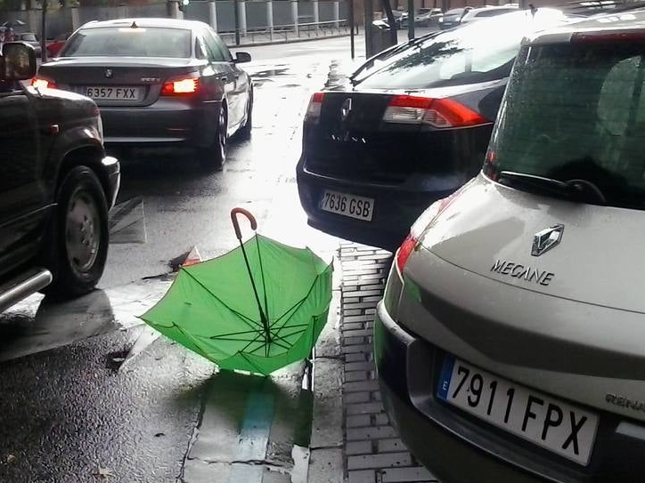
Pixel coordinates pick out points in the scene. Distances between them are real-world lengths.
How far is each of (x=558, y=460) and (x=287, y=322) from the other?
231 cm

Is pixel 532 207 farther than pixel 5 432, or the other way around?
pixel 5 432

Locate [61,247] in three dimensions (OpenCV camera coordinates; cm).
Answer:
(-147, 3, 573)

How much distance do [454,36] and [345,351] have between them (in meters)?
2.34

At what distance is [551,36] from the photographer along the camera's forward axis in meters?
3.08

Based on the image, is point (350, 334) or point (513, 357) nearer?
point (513, 357)

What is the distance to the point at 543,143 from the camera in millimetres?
2983

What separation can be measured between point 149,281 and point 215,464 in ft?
8.88

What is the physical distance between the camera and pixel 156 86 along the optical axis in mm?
10059

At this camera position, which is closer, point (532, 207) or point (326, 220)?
point (532, 207)

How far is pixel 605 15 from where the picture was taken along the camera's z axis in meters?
3.25

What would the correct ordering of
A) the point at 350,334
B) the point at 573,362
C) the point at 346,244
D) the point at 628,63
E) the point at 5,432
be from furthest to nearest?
the point at 346,244, the point at 350,334, the point at 5,432, the point at 628,63, the point at 573,362

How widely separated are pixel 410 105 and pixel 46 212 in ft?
6.65

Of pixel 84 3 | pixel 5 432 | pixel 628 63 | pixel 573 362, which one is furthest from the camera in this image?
pixel 84 3

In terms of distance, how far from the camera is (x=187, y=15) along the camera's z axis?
49649 mm

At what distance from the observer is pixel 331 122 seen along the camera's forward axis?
5.77 m

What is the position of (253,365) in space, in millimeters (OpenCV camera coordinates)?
(-311, 559, 4582)

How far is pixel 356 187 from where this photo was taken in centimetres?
557

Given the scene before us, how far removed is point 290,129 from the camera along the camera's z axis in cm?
1454

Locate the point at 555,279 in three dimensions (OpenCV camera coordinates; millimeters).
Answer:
(570, 94, 2471)

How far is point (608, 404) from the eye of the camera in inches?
89.5

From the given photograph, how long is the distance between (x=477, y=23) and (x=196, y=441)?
11.6ft

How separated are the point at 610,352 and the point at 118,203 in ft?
23.9
